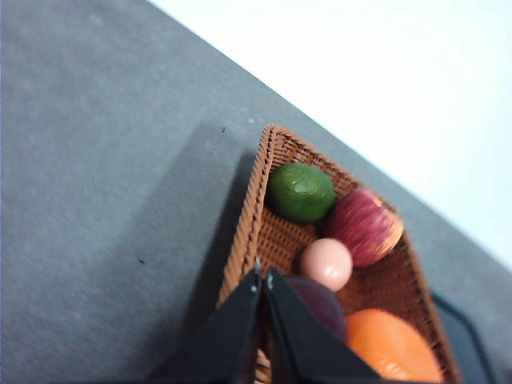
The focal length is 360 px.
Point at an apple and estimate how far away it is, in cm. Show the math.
Pixel: (366, 227)
Endpoints: (337, 202), (387, 252)
Apparent size = sqrt((387 - 337)^2 + (252 - 202)^2) = 71 px
True size ≈ 6.9 cm
Distance from the camera = focal length * true size / apparent size = 360 * 6.9 / 71 = 35.0 cm
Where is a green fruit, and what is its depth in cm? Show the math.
Pixel: (301, 191)
Endpoints: (295, 220), (306, 164)
Apparent size = sqrt((306 - 295)^2 + (220 - 164)^2) = 57 px
True size ≈ 5.7 cm
Distance from the camera = focal length * true size / apparent size = 360 * 5.7 / 57 = 36.0 cm
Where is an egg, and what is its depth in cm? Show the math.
Pixel: (326, 260)
Endpoints: (305, 249), (349, 274)
Apparent size = sqrt((349 - 305)^2 + (274 - 249)^2) = 51 px
True size ≈ 4.2 cm
Distance from the camera = focal length * true size / apparent size = 360 * 4.2 / 51 = 29.6 cm
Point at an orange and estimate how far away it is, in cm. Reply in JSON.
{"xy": [386, 342], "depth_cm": 23.1}
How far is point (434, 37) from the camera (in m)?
0.638
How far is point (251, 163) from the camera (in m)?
0.444
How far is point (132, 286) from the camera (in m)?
0.230
